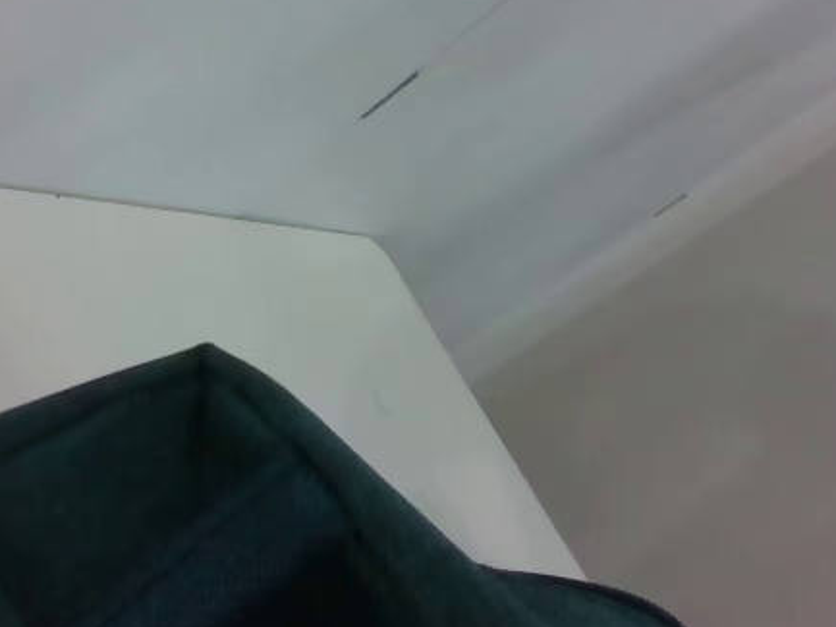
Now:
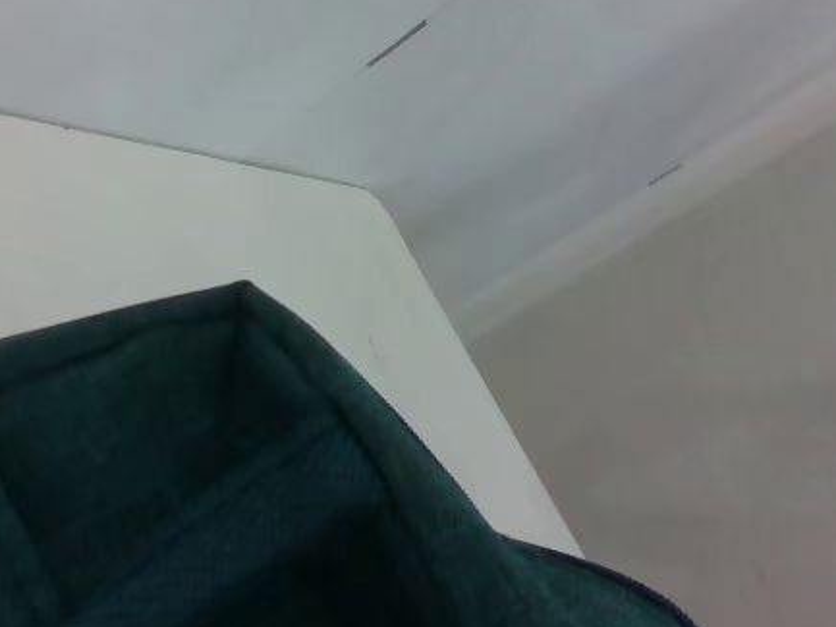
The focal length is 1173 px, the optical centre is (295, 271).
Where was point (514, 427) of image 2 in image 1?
[530, 462]
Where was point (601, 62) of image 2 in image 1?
[598, 102]
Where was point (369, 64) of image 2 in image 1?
[362, 117]
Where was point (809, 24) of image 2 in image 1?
[808, 53]
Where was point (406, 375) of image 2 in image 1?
[412, 426]
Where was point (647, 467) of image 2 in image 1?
[666, 500]
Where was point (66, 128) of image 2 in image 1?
[58, 195]
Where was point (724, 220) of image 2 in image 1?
[733, 247]
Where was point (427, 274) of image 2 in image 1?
[434, 314]
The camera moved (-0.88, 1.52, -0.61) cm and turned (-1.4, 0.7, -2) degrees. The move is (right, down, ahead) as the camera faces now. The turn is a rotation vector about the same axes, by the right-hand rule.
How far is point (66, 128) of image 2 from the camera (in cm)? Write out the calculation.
Same point in image 1: (58, 195)
Lens distortion: small
Corrected for the turn = (58, 195) rotated by (1.4, -0.7, 2) degrees = (46, 157)
Parallax in y = 157 − 128 = 29 px
Pixels from centre = 157 − 271 = -114 px
Depth = (focal length × move down − pixels from centre × move ahead) ÷ parallax = (1173 × 1.52 − (-114) × (-0.61)) ÷ 29 = (1782.96 − 69.54) ÷ 29 = 1713.42 ÷ 29 = 59.1 cm
